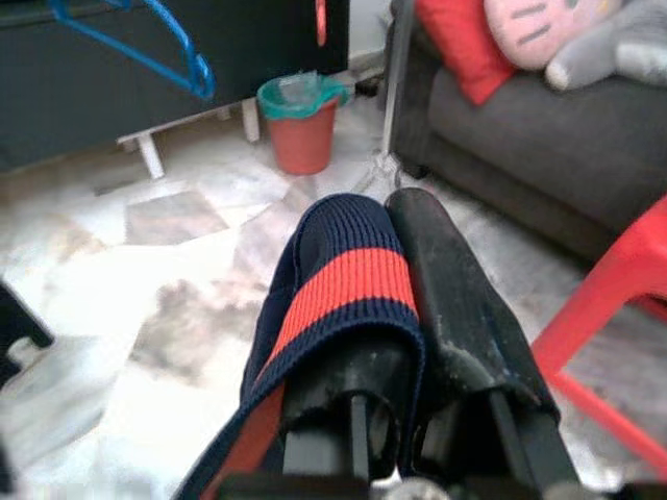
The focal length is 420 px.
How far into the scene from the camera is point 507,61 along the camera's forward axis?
0.983 m

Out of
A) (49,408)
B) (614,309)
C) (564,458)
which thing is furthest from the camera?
(49,408)

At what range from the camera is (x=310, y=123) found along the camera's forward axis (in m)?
1.292

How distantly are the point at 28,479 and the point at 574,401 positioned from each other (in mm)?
995

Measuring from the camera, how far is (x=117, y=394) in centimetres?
86.6

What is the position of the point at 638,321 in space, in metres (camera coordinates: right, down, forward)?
(0.715, 0.178, 0.984)

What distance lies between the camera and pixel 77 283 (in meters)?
1.082

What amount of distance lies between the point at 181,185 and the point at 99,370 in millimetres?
673

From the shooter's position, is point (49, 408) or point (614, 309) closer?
point (614, 309)

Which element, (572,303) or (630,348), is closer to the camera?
(572,303)

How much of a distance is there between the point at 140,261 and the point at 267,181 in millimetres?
479

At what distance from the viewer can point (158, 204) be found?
1.317 metres

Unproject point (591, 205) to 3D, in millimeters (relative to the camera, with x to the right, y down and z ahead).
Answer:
(576, -89, 937)

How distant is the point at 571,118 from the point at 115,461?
1.153 meters

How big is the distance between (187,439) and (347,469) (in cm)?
85.5

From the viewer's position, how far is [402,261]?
0.223 feet

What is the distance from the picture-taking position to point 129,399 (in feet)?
2.818

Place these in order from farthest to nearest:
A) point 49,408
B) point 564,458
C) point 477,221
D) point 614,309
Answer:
point 477,221
point 49,408
point 614,309
point 564,458

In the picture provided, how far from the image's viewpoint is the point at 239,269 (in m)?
1.119

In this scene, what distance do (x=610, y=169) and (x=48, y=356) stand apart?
128.0cm

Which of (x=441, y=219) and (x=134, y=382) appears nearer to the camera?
(x=441, y=219)

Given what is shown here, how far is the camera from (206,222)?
1255mm

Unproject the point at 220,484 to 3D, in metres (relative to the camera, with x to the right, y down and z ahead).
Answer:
(-0.018, 0.037, 0.065)
